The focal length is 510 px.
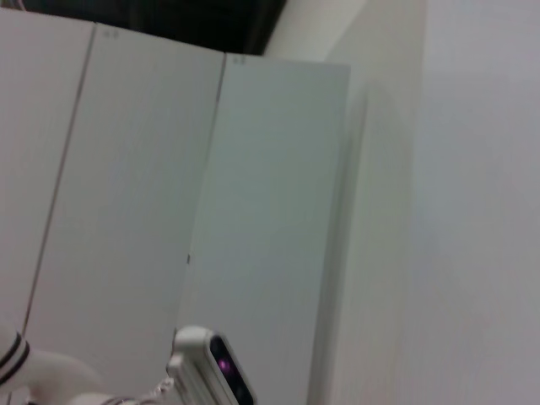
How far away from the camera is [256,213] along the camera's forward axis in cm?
135.8

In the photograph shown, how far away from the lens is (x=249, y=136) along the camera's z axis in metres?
1.375

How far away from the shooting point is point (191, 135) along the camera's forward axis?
4.536ft

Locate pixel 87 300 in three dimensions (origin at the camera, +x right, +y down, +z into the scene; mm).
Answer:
(-481, 248, 1314)

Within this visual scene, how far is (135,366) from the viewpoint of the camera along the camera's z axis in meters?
1.311

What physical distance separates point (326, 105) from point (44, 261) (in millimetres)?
844

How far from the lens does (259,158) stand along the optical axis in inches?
54.02

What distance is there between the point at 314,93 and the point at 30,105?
2.433 feet

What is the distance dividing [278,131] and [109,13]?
11.613ft

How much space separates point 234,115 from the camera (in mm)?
1377

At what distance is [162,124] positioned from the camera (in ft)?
4.510

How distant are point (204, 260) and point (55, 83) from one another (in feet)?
1.967

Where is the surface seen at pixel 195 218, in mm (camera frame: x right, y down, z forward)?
(-214, 40, 1355)

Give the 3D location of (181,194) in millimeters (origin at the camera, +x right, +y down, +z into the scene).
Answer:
(-252, -25, 1369)

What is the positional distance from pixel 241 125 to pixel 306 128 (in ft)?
0.580

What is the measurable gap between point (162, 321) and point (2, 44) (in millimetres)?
814

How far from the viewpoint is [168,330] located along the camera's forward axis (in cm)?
133.0

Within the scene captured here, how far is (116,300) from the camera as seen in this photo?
52.04 inches
